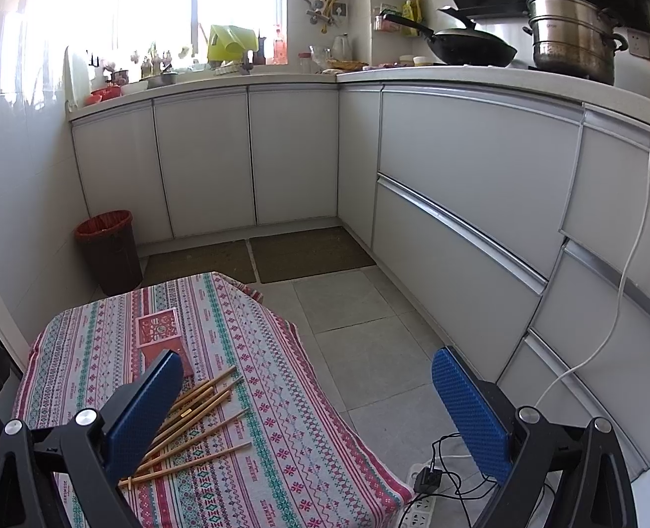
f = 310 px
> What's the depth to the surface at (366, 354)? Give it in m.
0.87 meters.
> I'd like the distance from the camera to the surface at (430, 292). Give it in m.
0.88 meters.
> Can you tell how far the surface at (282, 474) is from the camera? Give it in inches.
13 inches.
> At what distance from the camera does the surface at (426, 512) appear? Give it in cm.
44 centimeters.
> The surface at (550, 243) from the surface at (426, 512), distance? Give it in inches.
23 inches.
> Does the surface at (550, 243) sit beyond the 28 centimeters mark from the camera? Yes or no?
Yes.
